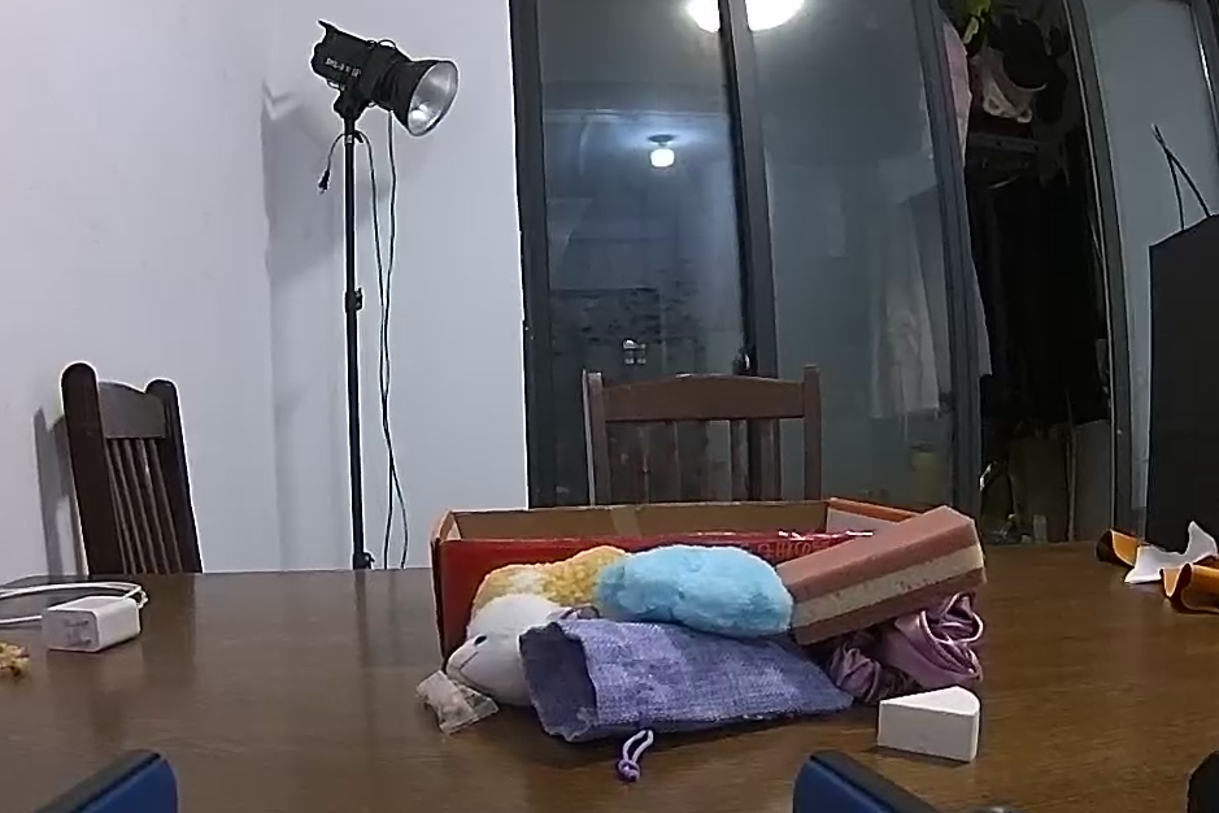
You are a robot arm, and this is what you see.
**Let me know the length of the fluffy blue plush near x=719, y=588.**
8.9 centimeters

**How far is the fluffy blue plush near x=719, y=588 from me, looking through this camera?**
41.8 centimeters

